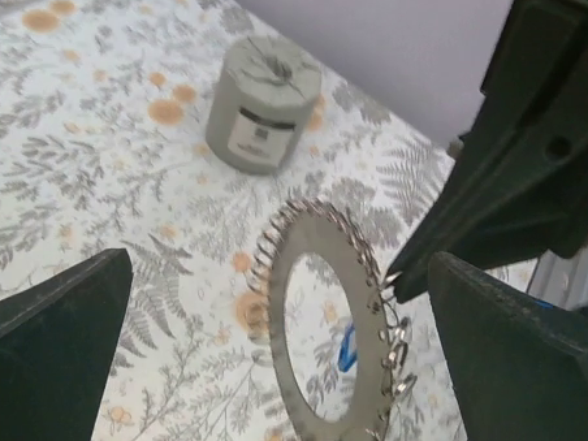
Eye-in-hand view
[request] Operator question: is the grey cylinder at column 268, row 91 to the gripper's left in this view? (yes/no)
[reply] Yes.
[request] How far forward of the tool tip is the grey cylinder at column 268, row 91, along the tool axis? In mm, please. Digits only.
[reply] 331
